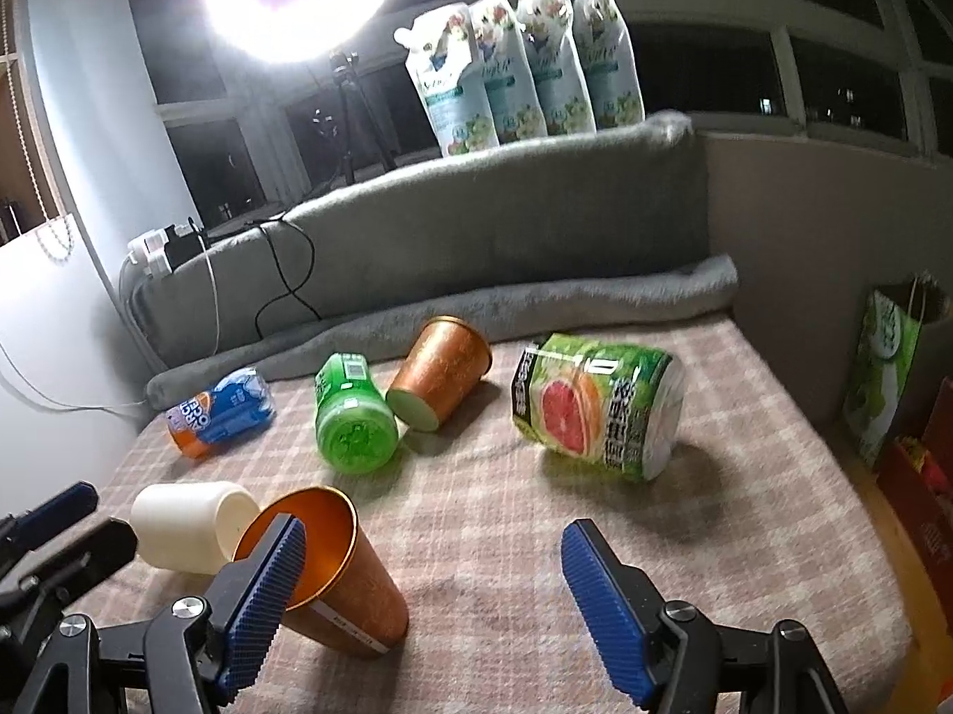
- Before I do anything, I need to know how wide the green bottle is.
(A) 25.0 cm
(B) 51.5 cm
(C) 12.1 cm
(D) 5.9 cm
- (D)
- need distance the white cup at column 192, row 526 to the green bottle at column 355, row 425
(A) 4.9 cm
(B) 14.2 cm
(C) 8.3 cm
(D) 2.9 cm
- (B)
